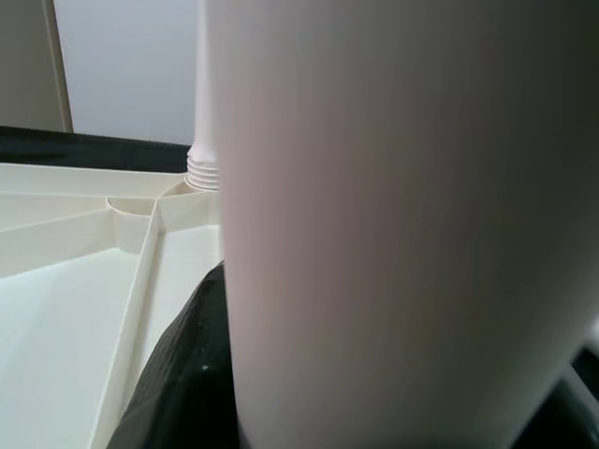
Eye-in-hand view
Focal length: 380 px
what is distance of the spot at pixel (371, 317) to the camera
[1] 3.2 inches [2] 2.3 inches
[2] 2.3 inches
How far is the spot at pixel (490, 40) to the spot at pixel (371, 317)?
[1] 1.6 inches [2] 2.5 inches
[1] 1.6 inches
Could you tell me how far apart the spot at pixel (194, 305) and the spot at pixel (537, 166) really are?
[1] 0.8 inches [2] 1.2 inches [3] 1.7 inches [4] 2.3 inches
[4] 2.3 inches
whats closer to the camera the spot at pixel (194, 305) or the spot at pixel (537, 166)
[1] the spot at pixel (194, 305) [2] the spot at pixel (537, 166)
[2] the spot at pixel (537, 166)
